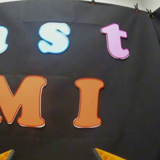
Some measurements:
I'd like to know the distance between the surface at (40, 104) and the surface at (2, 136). Approximately 30.7 centimeters.
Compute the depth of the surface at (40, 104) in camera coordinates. Approximately 74.6 centimeters.
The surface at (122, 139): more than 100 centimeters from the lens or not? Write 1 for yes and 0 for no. 0
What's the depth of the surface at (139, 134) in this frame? Approximately 79.3 centimeters.
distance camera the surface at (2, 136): Approximately 68.1 centimeters.
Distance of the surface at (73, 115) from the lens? Approximately 76.0 centimeters.
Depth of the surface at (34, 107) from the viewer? Approximately 73.5 centimeters.
